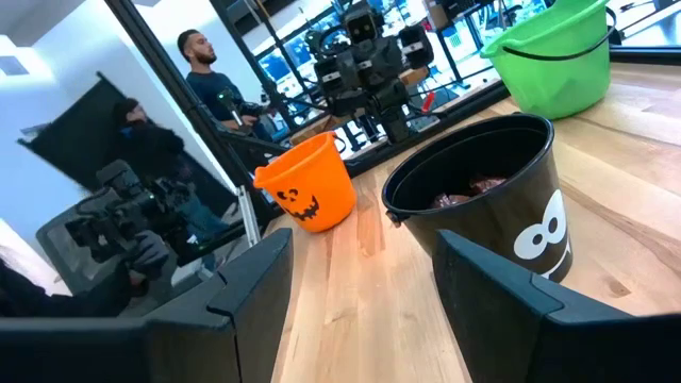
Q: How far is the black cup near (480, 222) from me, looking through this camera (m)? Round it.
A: 0.24 m
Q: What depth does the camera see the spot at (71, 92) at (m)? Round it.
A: 2.95 m
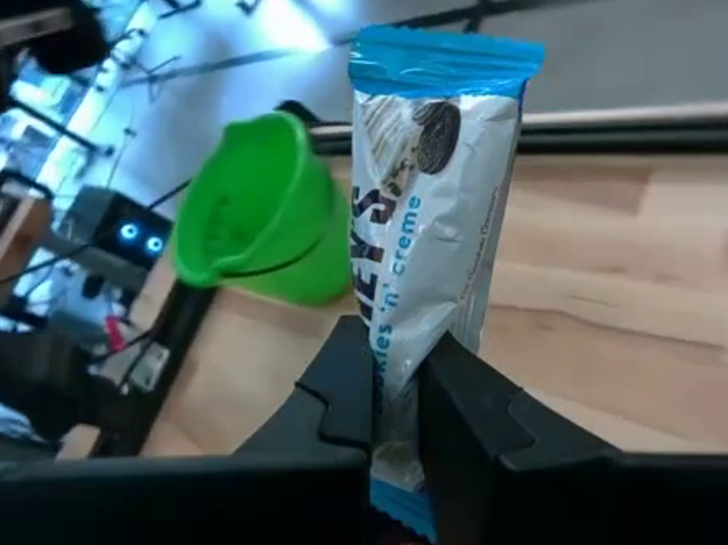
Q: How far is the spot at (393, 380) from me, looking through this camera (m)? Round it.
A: 0.09 m
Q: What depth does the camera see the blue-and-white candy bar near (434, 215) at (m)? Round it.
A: 0.09 m
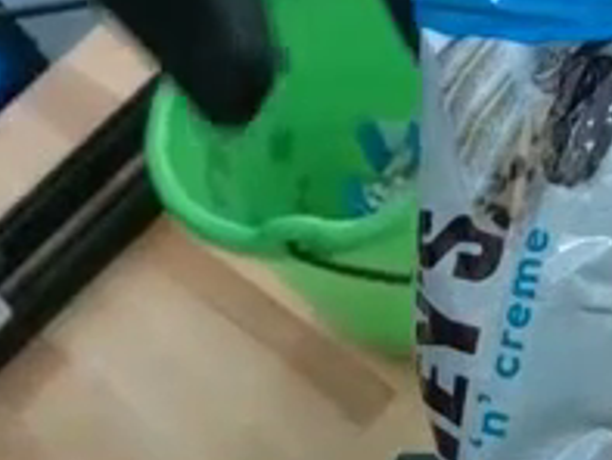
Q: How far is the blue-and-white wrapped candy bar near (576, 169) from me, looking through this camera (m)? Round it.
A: 0.08 m
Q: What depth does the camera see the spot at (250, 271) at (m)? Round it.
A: 0.54 m
